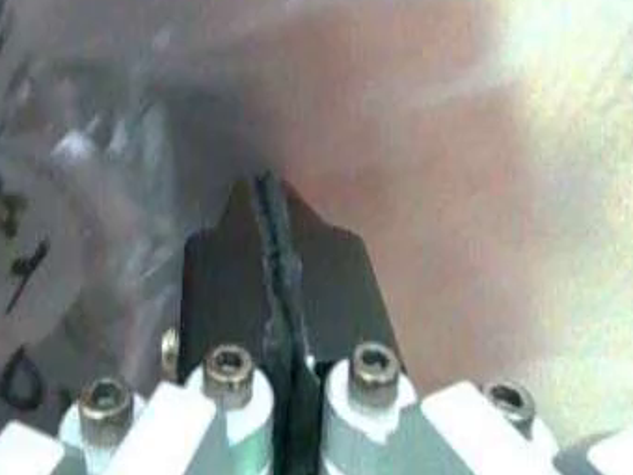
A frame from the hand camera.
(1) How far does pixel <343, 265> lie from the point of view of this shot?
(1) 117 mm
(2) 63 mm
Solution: (1) 117 mm
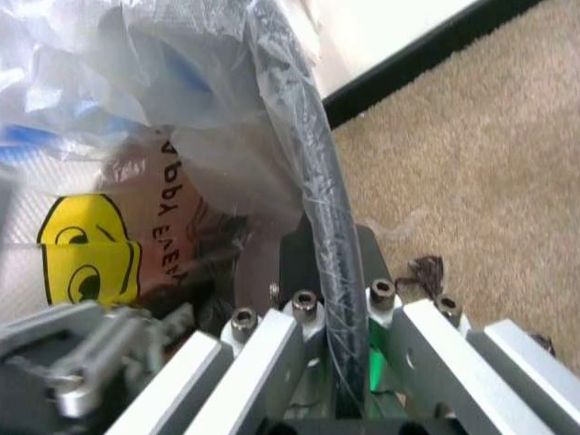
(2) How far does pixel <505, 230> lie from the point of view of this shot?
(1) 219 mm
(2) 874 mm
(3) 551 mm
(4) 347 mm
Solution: (4) 347 mm
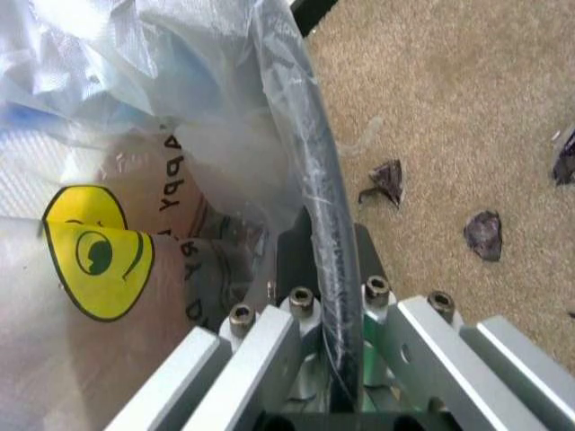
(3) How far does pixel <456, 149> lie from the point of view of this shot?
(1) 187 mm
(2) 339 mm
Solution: (2) 339 mm
